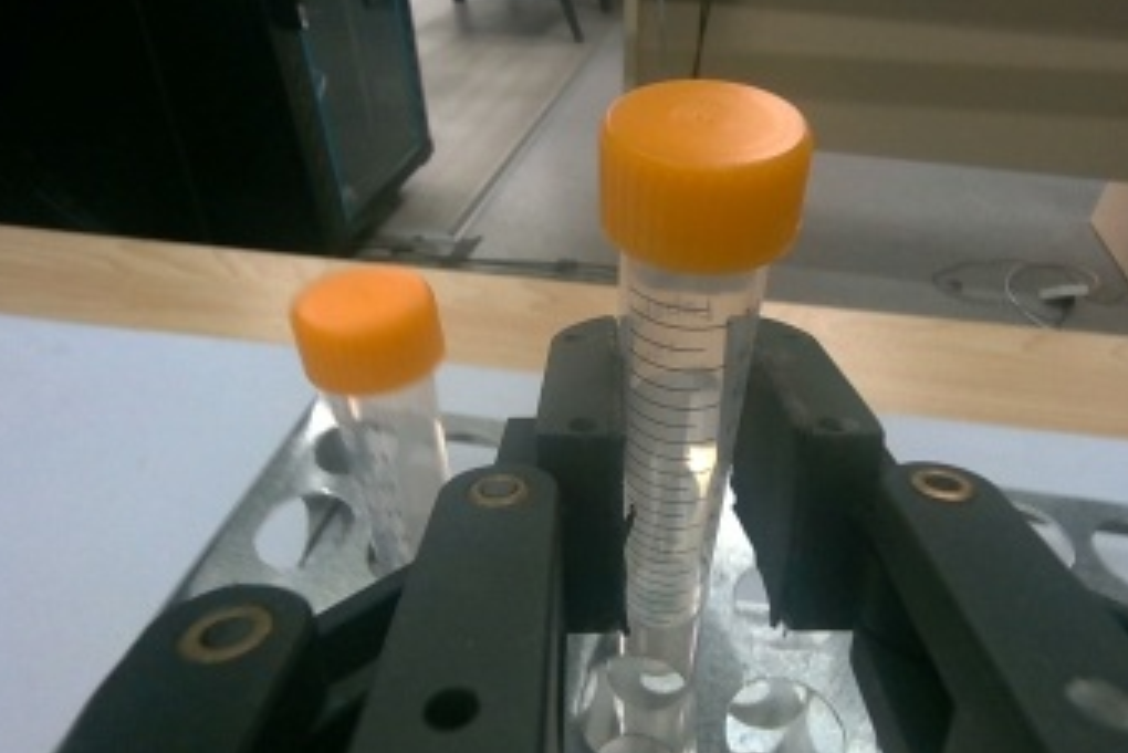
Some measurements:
Suppose the arm on whichever side of the frame is closer handles the orange-capped tube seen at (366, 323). Is that the right-side arm?
A. no B. yes
A
If the orange cap seen at (701, 140) and the orange-capped tube traded places, would the orange cap seen at (701, 140) then be on the left or right of the orange-capped tube in the photo?
A. left B. right
A
With depth measured from the camera, does `depth(the orange cap seen at (701, 140)) < depth(the orange-capped tube)` hold?
A. no B. yes
B
